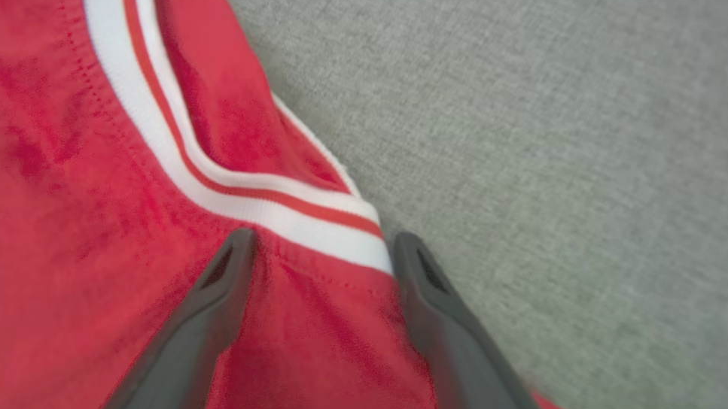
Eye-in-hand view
Question: Report the depth value at pixel x=412, y=95. [centimeters] Round it.
Answer: 11

Question: Depth reading at pixel x=178, y=191? [centimeters] Round it.
Answer: 10

Question: Find the depth of pixel x=197, y=252. [centimeters] Round it.
Answer: 10

Question: camera to pixel x=562, y=54 distance pls
[centimeters] Round it.
Answer: 11

